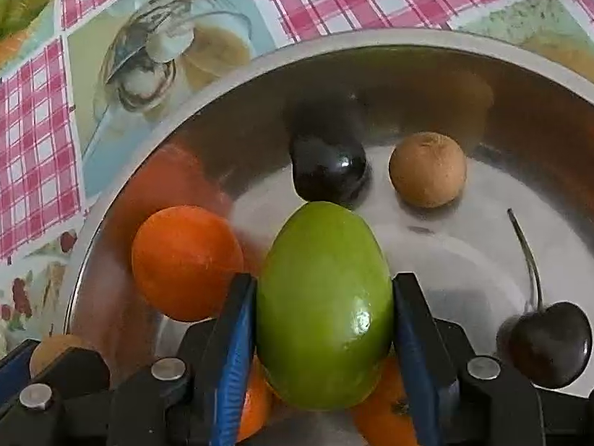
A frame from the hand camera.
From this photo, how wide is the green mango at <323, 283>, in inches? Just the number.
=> 1.3
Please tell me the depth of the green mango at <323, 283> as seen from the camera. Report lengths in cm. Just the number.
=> 10.1
